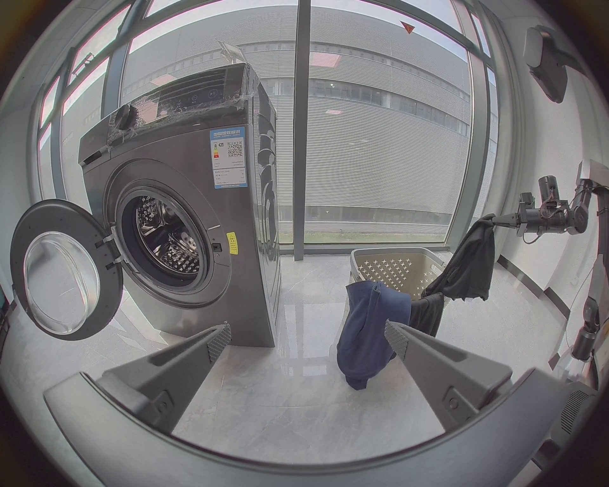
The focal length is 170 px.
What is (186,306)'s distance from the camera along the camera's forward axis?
0.464 meters

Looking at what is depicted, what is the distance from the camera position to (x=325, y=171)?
1.041 m

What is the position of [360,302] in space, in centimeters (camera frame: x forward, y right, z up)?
(40.9, 15.0, -15.9)

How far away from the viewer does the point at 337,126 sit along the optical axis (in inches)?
35.57

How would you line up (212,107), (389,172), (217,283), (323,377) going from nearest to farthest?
1. (212,107)
2. (217,283)
3. (323,377)
4. (389,172)

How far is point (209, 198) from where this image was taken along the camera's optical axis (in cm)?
30.2

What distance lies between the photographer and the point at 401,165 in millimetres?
1028

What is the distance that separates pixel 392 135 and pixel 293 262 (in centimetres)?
113.6

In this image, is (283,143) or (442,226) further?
(442,226)

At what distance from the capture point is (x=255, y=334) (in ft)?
1.726

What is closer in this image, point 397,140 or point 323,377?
point 323,377

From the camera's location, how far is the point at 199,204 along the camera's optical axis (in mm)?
311

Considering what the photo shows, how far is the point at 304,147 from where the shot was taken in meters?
0.823

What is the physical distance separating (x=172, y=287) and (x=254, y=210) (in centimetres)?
39.2

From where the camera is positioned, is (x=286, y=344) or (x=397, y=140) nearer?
(x=286, y=344)

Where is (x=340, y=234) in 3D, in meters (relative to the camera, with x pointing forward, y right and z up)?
(1.271, 0.284, 0.065)

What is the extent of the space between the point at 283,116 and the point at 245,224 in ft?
2.780

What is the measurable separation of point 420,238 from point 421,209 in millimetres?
289

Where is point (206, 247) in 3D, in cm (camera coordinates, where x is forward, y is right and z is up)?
(36.3, -23.4, -1.1)

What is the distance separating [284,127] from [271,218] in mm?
684

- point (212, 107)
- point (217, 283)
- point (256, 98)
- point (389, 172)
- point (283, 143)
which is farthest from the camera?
point (389, 172)

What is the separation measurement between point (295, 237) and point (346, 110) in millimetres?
899

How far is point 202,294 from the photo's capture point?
439mm
